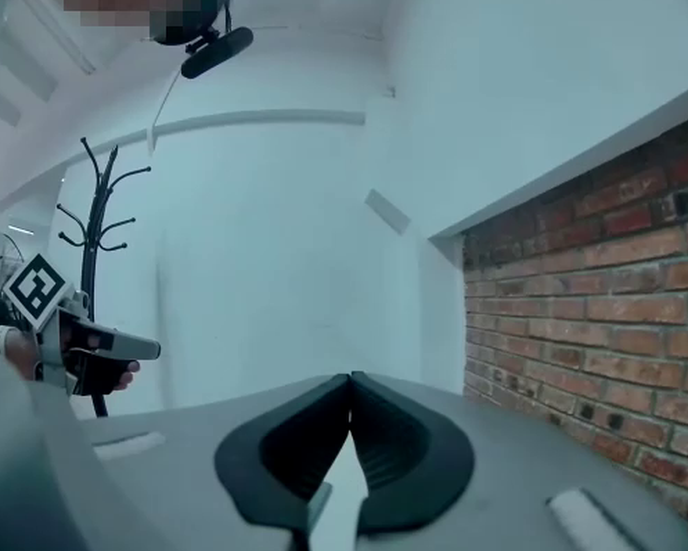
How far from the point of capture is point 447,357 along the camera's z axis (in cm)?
77.2

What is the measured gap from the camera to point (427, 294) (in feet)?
2.61

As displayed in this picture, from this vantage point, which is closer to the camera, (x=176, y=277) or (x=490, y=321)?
(x=490, y=321)

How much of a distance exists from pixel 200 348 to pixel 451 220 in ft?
3.73

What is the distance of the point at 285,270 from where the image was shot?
0.89 metres

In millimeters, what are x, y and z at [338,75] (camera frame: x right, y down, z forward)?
(-36, -1217, 969)

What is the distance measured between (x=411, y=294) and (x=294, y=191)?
2.329ft

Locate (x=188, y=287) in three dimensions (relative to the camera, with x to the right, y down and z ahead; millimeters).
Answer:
(-710, 59, 832)

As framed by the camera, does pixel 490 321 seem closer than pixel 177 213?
Yes

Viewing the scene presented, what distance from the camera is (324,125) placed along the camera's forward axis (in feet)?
3.23

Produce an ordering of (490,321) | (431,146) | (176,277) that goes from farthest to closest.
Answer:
1. (176,277)
2. (431,146)
3. (490,321)

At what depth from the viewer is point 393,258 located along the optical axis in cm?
95.3

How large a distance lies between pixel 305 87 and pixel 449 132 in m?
0.90

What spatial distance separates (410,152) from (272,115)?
76.4cm

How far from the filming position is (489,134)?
0.42 m

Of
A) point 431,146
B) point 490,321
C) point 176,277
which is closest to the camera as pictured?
point 490,321

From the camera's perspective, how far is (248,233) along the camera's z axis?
889 millimetres

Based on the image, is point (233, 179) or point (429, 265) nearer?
point (429, 265)

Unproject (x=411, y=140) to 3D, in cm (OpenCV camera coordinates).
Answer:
(32.6, -64.8, 86.8)

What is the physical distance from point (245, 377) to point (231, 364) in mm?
81

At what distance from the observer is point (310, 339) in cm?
86.7

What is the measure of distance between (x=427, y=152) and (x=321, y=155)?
0.52m

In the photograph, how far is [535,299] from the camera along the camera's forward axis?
464 mm
